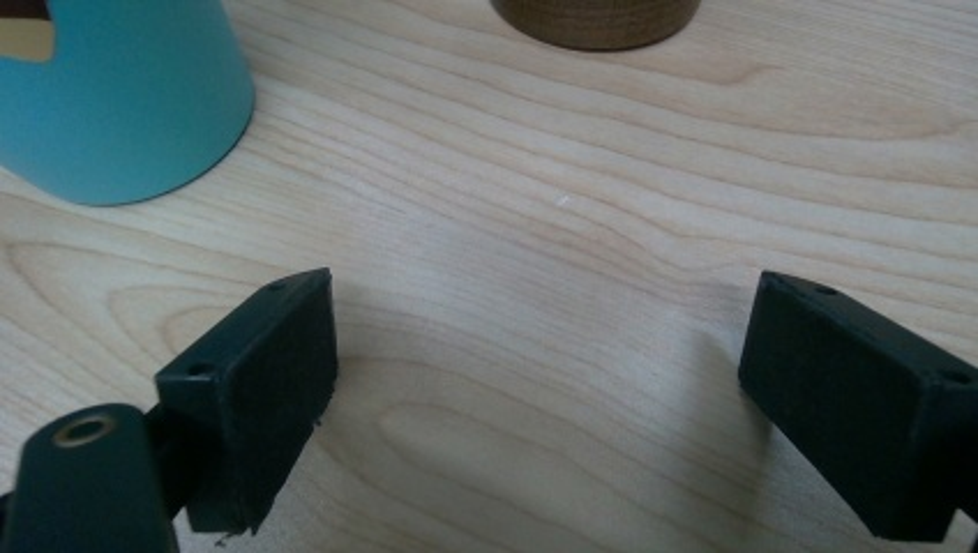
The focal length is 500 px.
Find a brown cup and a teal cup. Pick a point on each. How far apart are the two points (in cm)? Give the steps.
Brown cup: pixel (603, 26), depth: about 13.6 cm
Teal cup: pixel (128, 111), depth: about 10.1 cm
Gap across the image: about 11.0 cm
Depth gap = 13.6 - 10.1 = 3.5 cm
Total distance = sqrt(gap across the image^2 + depth gap^2) = sqrt(11.0^2 + 3.5^2) = 11.5 cm
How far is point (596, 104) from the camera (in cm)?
13.3
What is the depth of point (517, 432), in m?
0.10
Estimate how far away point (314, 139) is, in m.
0.13
